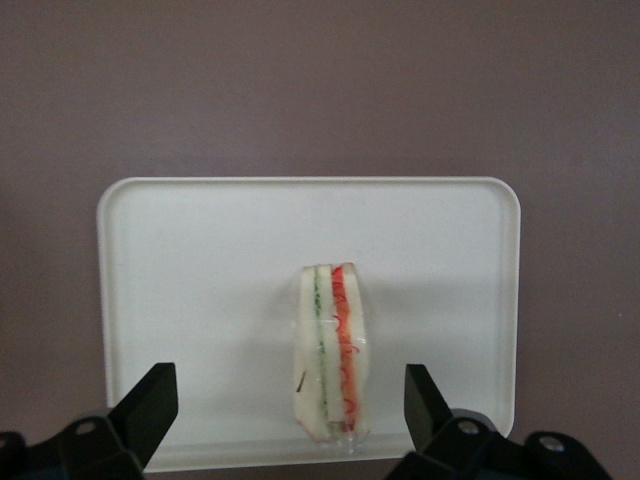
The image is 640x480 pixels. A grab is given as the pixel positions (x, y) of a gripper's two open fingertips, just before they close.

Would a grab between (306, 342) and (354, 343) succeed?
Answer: No

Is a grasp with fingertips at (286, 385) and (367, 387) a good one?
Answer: Yes

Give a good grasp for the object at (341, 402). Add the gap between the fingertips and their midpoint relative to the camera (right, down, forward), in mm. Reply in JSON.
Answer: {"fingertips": [[283, 349], [376, 350]], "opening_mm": 79, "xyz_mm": [6, 90, 331]}

